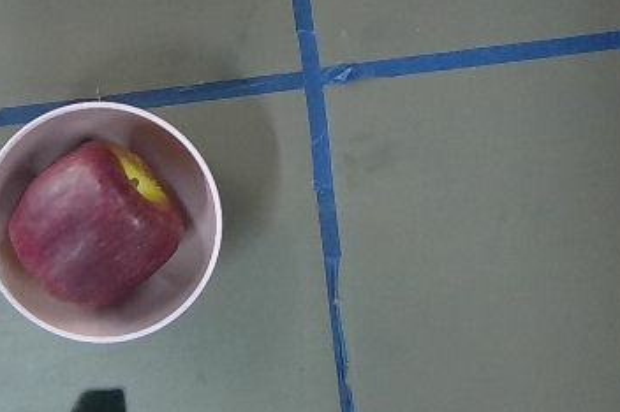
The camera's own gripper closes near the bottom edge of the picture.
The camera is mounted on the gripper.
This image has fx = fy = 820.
Tell the distance of the fingers tips to the bowl at pixel (205, 196). Give it in centimetres. Round it. Tell me briefly. About 28 centimeters from the bowl at pixel (205, 196).
left/right distance from the fingertips to the apple at pixel (97, 226)
Give it in centimetres. Round it. Tell me briefly. 12 centimeters left, approximately.
Depth of the apple at pixel (97, 226) from the viewer? Give it in centimetres. Round it. Answer in a sentence. Its depth is about 39 centimeters.
